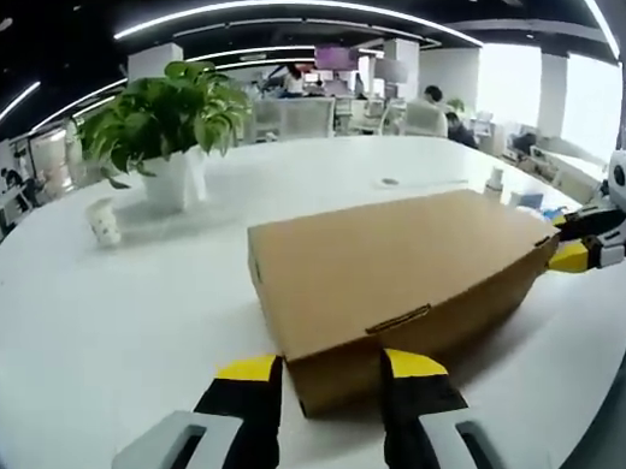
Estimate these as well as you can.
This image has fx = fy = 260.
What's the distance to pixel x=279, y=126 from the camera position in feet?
6.4 feet.
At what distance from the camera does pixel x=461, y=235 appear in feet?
0.6 feet.
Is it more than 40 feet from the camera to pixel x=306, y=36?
Nope.
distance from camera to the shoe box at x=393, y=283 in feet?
0.5 feet.
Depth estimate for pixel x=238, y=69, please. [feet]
18.6 feet.
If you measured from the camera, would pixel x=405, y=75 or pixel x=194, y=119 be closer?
Pixel x=194, y=119.
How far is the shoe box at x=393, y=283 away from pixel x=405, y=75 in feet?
14.0 feet.
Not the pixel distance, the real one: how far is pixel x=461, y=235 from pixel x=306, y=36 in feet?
23.0 feet.
